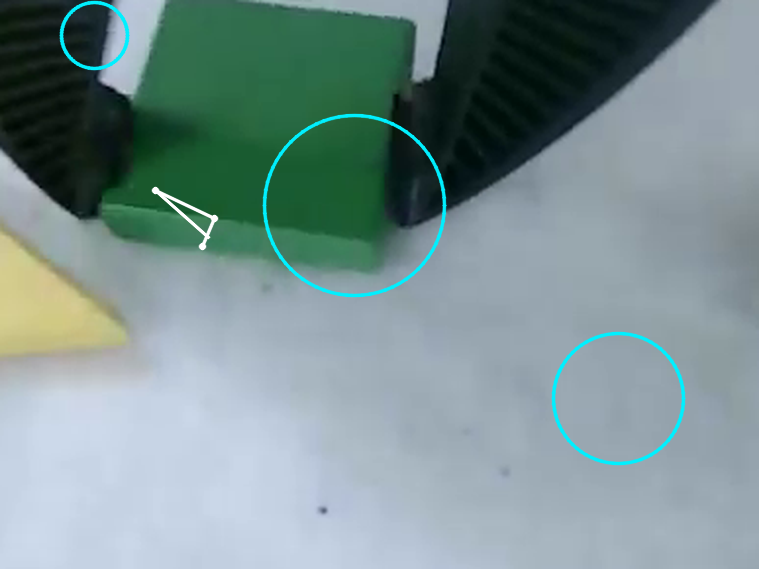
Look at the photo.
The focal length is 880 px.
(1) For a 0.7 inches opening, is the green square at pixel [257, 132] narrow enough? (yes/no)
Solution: No.
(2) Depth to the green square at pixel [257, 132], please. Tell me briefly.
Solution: Estimated at 4.5 inches.
